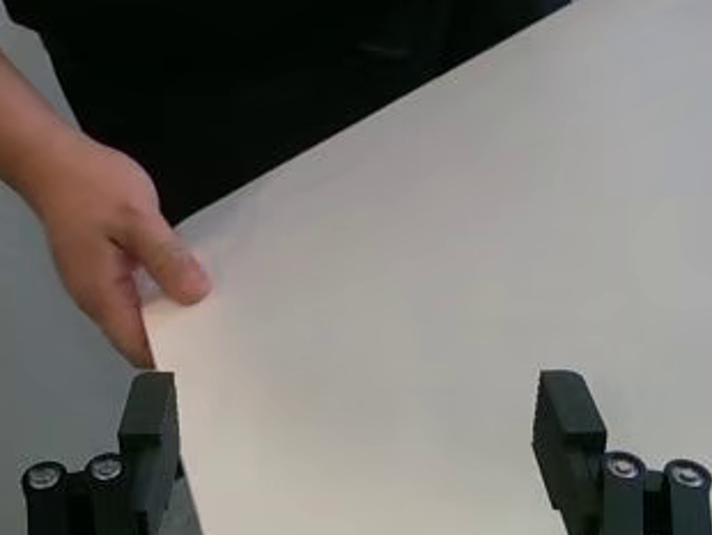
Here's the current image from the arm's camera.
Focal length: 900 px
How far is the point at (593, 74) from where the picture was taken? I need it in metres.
Close to 0.470 metres.
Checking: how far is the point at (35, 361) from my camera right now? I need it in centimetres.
141.4 centimetres from the camera.
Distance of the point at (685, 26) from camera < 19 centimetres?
no
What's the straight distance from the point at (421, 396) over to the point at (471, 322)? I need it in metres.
Straight line: 0.039 metres.
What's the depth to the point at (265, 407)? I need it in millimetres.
It's roughly 358 millimetres from the lens.
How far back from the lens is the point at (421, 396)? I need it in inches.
Estimated at 12.9 inches.
